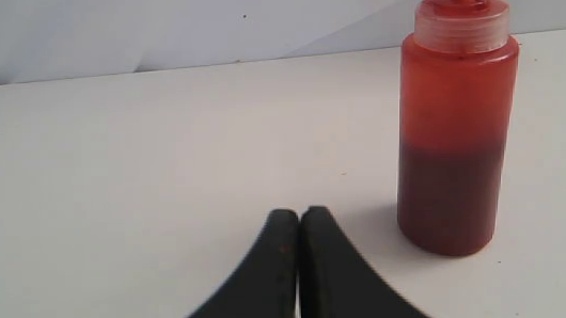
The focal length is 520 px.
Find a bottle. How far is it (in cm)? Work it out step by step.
Position in the image: (460, 53)
Endpoints: (401, 91), (511, 104)
Size in the image = √((511 − 401)² + (104 − 91)²) = 111 px
Real size ≈ 6.6 cm
Depth = focal length × real size ÷ size in the image = 520 × 6.6 ÷ 111 = 30.9 cm
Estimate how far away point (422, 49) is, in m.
0.32
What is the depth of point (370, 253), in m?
0.38
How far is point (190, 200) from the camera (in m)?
0.45
